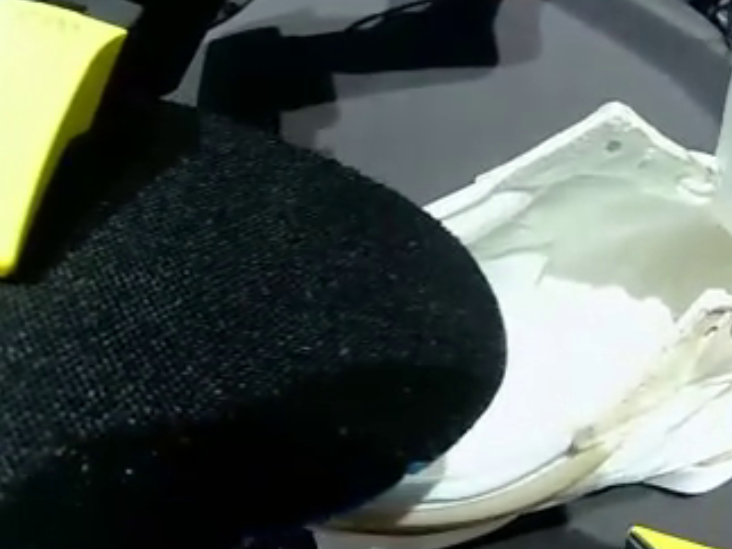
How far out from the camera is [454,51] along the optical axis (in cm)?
33.5

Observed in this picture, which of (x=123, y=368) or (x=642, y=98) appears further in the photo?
(x=642, y=98)

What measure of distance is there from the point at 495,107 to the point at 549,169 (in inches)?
7.61

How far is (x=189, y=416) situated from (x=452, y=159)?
238mm

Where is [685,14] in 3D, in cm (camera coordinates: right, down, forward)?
(32.0, -31.2, 38.9)

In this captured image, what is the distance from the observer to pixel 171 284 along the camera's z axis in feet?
0.205

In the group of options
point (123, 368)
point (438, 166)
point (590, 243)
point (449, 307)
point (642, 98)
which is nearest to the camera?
point (123, 368)

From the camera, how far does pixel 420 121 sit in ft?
0.944

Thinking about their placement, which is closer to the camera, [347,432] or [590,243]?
[347,432]

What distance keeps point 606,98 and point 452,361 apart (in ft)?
0.976

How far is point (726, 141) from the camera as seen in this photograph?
0.105m

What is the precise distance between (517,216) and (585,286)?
0.050 m

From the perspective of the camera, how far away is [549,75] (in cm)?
31.0

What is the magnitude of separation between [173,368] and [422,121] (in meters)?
0.262

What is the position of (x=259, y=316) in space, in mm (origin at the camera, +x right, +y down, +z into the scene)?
(-15, 5, 65)

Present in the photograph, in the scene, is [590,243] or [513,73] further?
[513,73]

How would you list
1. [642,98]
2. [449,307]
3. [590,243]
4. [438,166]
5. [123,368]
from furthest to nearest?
[642,98] > [438,166] > [590,243] > [449,307] > [123,368]

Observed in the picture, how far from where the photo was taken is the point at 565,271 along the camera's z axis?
15.6 cm

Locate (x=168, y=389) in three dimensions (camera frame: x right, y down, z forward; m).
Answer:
(-0.024, 0.012, 0.052)

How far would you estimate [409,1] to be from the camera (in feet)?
1.302

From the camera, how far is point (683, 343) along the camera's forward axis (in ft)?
0.268

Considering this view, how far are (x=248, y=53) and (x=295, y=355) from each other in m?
0.377

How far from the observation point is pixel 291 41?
370mm
